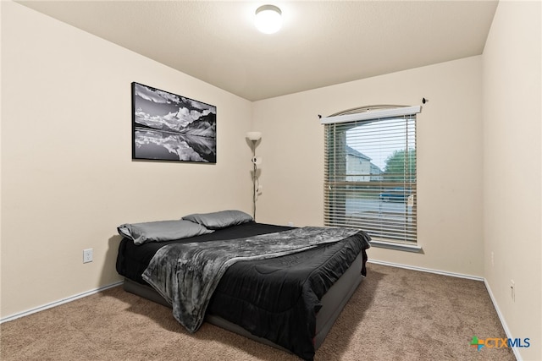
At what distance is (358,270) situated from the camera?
269 centimetres

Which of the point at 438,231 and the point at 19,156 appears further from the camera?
the point at 438,231

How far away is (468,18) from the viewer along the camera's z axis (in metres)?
2.29

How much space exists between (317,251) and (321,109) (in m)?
2.47

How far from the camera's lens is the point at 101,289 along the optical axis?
266 centimetres

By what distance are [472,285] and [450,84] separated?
7.32 feet

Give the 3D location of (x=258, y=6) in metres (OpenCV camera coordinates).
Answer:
(-0.10, -1.40, 2.14)

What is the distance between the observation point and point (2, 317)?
2.05m

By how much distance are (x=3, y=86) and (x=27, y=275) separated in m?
1.51

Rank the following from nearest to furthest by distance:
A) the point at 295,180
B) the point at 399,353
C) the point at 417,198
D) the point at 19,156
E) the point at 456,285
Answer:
the point at 399,353
the point at 19,156
the point at 456,285
the point at 417,198
the point at 295,180

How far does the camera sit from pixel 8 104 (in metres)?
2.08

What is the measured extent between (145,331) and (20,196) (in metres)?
1.48

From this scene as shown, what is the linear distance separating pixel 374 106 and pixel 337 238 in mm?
2017

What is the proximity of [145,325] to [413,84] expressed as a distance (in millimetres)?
3799

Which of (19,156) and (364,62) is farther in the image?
(364,62)

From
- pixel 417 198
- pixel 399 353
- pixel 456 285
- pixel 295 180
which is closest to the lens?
pixel 399 353

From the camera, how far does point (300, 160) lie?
4.21 m

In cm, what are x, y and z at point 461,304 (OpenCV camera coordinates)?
(168, 110, 234)

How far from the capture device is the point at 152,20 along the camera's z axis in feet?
7.72

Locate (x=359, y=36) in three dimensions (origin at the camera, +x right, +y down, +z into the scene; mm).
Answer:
(859, -1397, 2584)

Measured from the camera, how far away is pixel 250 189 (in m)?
4.64

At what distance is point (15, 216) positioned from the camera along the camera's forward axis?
2.12 m
